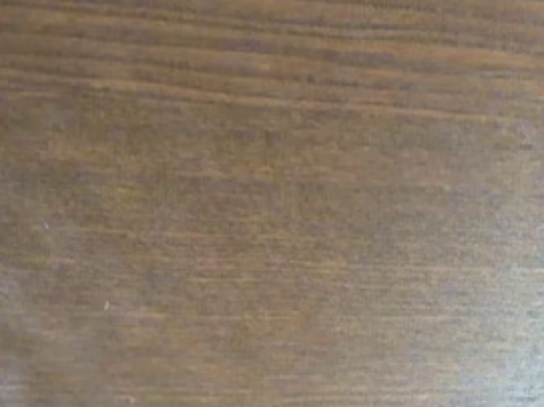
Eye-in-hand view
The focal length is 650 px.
Input: Point (276, 287) closer than 12 centimetres to the lens? Yes or no?
Output: No.
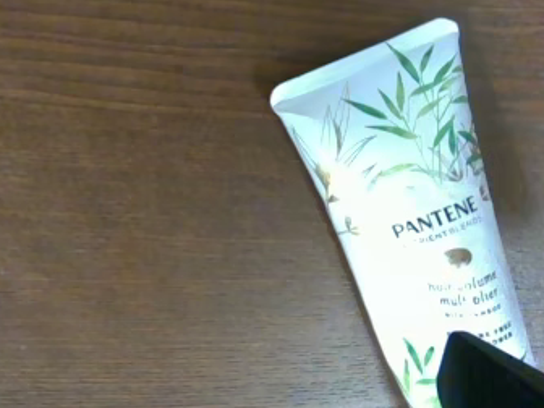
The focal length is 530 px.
Input: Point (190, 94) closer than 10 centimetres to the lens? Yes or no?
Output: No.
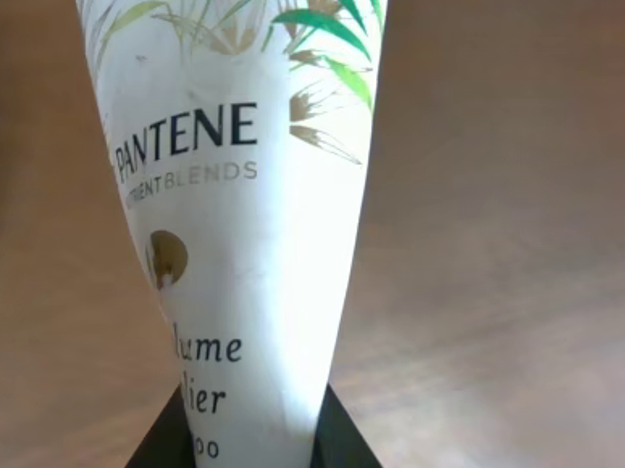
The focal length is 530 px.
Input: Point (538, 425) closer than 60 centimetres to the lens? Yes or no?
Output: Yes.
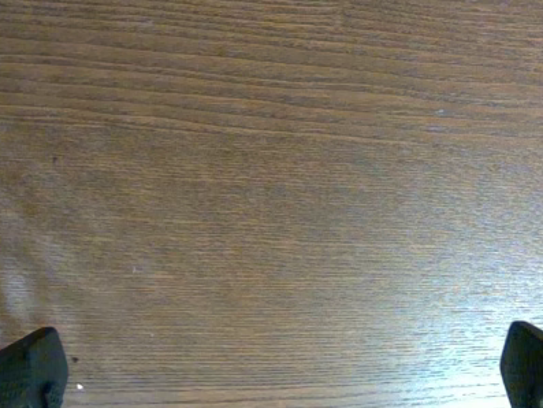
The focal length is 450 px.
Input: Point (255, 252) closer than 40 centimetres to the lens? Yes or no?
Output: Yes.
